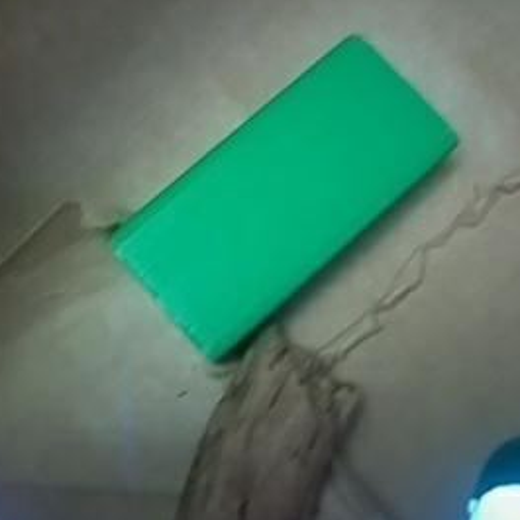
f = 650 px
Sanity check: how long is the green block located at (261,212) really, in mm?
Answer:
about 60 millimeters
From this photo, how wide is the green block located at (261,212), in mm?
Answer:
about 28 millimeters
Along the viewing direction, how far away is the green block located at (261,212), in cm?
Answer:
about 11.5 centimeters
